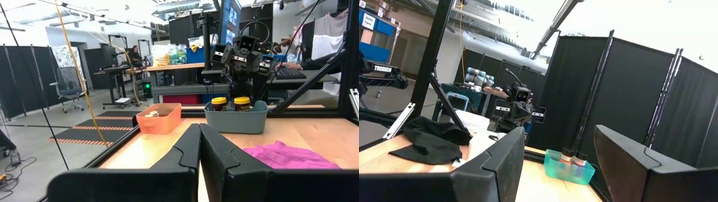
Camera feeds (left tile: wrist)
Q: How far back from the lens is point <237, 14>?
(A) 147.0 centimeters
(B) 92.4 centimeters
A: (A)
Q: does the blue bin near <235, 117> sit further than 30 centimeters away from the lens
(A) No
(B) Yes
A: (B)
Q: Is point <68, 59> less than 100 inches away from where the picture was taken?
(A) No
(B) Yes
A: (A)
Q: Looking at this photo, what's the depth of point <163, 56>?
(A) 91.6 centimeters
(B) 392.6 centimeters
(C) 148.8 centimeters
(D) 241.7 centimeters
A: (D)
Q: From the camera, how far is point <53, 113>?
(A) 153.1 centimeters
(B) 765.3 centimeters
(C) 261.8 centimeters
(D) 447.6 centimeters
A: (D)
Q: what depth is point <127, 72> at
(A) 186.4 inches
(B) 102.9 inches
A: (A)
